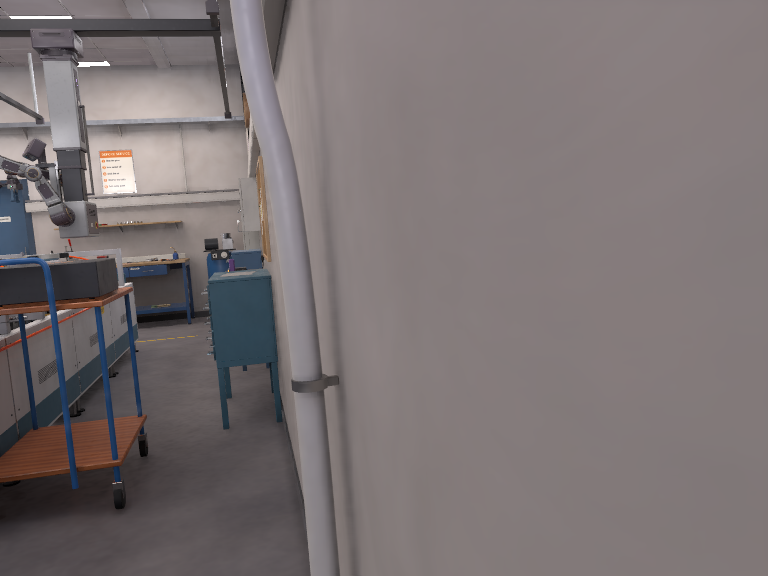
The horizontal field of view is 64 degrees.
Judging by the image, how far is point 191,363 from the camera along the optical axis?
5803mm

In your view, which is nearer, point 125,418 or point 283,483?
point 283,483

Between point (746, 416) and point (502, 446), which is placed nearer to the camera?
point (746, 416)

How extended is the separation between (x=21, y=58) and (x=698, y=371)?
9605 mm

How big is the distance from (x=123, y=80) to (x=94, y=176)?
139.5 centimetres

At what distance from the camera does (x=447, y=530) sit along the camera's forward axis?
1.607ft

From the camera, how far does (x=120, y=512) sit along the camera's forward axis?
2705mm

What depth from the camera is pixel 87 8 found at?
6.447 meters

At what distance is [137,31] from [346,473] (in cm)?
345.7

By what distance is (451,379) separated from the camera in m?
0.445

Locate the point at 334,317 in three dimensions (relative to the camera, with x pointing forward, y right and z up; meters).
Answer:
(1.052, -0.084, -0.050)

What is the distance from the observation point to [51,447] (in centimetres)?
294.6

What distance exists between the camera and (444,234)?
0.431 m

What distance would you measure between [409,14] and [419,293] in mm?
215

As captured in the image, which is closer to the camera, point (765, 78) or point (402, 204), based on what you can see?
point (765, 78)

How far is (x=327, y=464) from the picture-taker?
106.2 centimetres

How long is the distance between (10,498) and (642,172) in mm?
3462

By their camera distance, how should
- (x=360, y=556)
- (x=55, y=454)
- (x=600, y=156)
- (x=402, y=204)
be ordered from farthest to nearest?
(x=55, y=454) → (x=360, y=556) → (x=402, y=204) → (x=600, y=156)

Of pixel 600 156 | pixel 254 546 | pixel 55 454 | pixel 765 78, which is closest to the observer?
pixel 765 78

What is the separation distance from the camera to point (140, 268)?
8211 millimetres

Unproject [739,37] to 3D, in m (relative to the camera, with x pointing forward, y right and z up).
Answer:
(0.167, 0.096, 0.068)

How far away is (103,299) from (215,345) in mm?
1077

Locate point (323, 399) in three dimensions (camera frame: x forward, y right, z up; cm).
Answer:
(105.7, -10.3, -19.0)
